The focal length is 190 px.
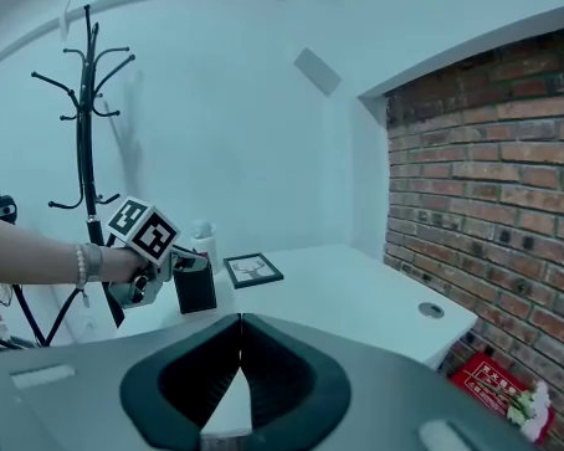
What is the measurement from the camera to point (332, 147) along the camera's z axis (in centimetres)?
84.3

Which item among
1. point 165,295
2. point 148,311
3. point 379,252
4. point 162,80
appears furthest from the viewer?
point 379,252

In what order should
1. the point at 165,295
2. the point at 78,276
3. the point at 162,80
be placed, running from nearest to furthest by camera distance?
the point at 78,276 → the point at 165,295 → the point at 162,80

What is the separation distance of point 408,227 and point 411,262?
14.0 centimetres

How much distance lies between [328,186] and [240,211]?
0.43 metres

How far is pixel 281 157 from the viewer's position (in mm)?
796

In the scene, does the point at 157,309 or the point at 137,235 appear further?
the point at 157,309

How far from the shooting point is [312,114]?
0.80 m

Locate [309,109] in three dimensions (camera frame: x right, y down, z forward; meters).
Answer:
(0.144, -0.528, 0.796)

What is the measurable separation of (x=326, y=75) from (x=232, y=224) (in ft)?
2.54

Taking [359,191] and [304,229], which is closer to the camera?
[359,191]

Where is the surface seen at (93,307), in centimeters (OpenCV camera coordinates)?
(-92.8, 43.3, 61.3)

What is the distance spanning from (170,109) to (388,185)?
3.244 ft

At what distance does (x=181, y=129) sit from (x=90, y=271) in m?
0.68

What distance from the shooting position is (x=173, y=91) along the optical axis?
0.59 metres

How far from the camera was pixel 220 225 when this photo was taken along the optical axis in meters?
0.77

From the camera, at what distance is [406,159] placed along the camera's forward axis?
69.7 centimetres

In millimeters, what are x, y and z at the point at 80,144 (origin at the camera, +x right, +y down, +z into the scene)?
(-623, -264, 355)

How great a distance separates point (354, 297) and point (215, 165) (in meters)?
0.67

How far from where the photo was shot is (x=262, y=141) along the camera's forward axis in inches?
29.83

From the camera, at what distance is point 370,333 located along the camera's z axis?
33.2 cm

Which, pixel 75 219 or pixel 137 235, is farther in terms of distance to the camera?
pixel 75 219

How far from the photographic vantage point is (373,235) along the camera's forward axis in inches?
33.22
